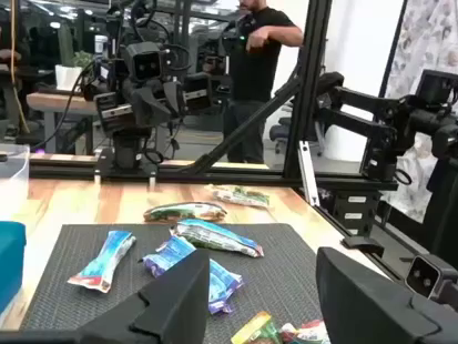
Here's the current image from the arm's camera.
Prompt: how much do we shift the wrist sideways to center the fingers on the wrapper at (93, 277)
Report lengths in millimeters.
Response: left by 161

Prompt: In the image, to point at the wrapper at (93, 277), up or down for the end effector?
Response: down

